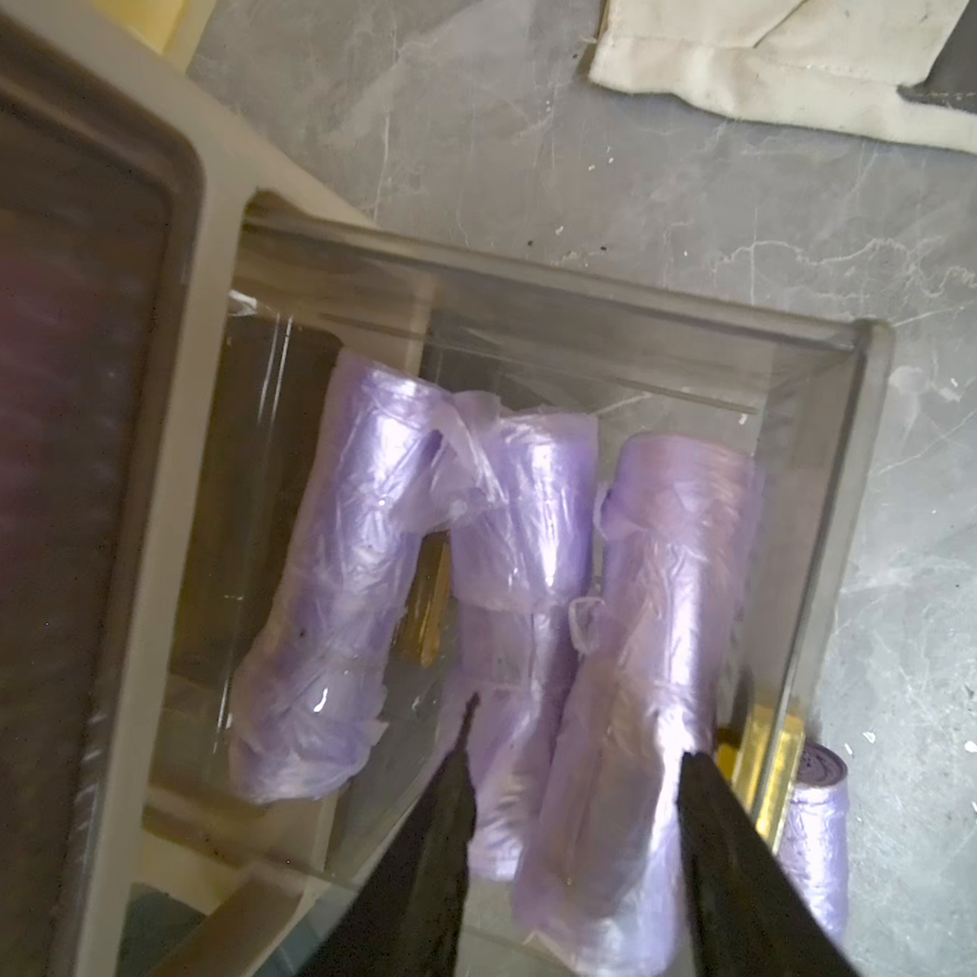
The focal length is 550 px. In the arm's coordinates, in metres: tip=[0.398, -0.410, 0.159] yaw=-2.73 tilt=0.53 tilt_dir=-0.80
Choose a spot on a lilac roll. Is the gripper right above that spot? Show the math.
Lilac roll: pixel (598, 887)
Spot straight below the gripper: (584, 739)
Gap right in the picture ≈ 0.003 m
Gap up in the picture ≈ -0.023 m
Picture right, in the arm's axes = (cos(yaw), sin(yaw)) = (cos(-2.73), sin(-2.73)) = (-0.916, -0.400)
Picture up, in the arm's axes = (-sin(yaw), cos(yaw)) = (0.400, -0.916)
Move = gap right × picture right + gap up × picture up = 0.003 × (-0.916, -0.400) + (-0.023) × (0.400, -0.916) = (-0.012, 0.020) m
Target = tip + move = (0.398, -0.410) + (-0.012, 0.020) = (0.386, -0.390) m
Distance to move = √((-0.012)² + 0.020²) = 0.023 m
Lined up (within 0.02 m)? 0.023 ≥ 0.02, so no
